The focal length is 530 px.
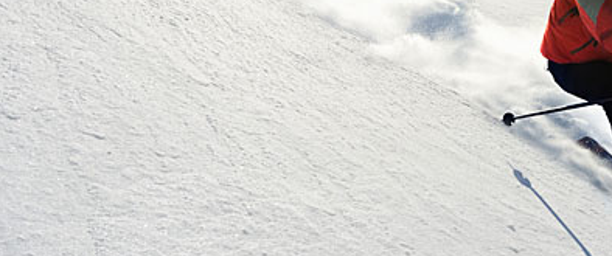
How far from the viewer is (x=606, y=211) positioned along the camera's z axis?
8.19ft

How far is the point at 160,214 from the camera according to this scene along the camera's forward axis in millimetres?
1605

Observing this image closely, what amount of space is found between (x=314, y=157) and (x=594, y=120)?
2760 mm

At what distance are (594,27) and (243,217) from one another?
94.1 inches

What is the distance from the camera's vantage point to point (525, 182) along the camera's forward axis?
2682 millimetres

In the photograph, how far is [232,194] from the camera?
1.78 metres

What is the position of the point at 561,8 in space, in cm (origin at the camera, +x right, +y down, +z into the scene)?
(183, -85, 339)

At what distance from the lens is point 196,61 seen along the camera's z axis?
9.08ft

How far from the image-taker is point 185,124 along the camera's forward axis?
2.13 meters

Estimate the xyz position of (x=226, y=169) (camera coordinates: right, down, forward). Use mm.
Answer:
(-224, 130, 1912)

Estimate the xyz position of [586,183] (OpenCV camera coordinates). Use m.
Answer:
(1.66, 0.35, 2.84)

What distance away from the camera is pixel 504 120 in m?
3.54

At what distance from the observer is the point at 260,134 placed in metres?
2.28

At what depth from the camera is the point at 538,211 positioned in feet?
7.58

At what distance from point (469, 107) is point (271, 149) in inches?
84.6

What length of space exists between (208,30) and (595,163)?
8.45ft

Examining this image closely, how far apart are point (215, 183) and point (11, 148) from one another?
51 centimetres

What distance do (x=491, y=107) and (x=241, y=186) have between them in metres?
2.70
